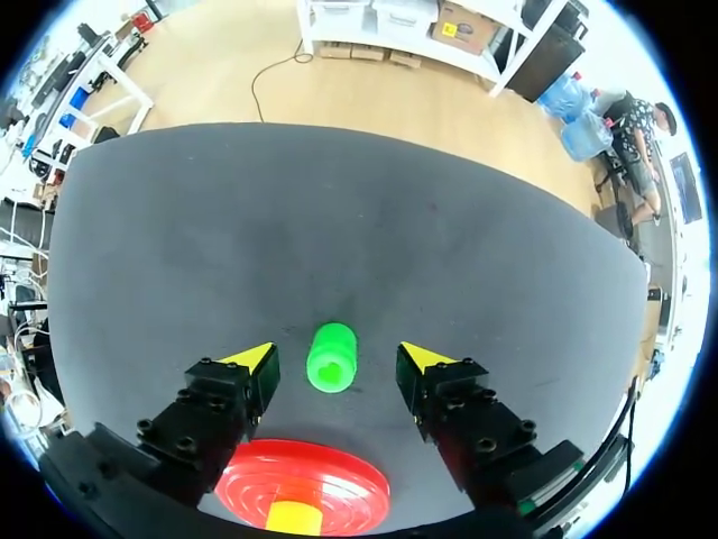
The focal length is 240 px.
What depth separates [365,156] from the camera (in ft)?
0.52

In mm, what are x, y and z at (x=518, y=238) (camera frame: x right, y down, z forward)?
(140, -19, 154)

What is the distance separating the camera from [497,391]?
0.480 feet

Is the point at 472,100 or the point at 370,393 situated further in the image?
the point at 472,100

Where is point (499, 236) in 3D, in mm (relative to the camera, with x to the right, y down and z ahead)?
(118, -20, 154)

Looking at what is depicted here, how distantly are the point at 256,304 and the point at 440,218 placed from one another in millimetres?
139

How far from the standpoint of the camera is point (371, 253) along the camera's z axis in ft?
0.50

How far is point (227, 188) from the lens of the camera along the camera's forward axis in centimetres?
15.6

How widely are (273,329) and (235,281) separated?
0.04 metres

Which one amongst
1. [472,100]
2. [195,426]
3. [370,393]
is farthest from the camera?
[472,100]

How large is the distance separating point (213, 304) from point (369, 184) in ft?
0.46

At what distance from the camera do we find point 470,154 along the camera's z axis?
865 mm

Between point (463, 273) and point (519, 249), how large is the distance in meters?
0.06

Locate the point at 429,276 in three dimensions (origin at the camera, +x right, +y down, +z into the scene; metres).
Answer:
(0.056, 0.010, 0.152)

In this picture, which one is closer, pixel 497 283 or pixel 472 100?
pixel 497 283

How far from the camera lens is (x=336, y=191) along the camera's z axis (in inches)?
6.12

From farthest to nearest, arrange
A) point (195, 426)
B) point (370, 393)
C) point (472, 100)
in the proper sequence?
point (472, 100), point (370, 393), point (195, 426)

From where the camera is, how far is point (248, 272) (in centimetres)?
15.2

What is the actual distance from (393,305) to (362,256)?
38 mm

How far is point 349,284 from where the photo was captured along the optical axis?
5.98 inches

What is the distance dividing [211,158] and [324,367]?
0.17m

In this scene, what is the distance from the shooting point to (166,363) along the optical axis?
0.15 m
